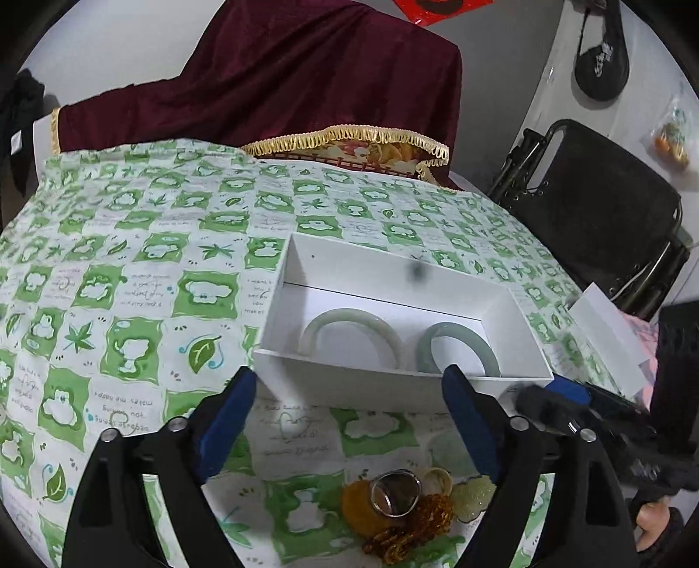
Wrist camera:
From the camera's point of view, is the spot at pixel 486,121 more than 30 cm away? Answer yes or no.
Yes
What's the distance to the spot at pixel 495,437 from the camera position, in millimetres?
Somewhere near 64 mm.
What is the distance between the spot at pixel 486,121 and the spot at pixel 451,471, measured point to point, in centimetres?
It comes to 92.5 cm.
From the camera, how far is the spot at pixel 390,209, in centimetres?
I'd say 34.1 cm.
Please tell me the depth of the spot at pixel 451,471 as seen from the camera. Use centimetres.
Its depth is about 12.6 cm.
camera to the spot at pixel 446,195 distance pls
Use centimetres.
Roughly 46.6 cm from the viewpoint.
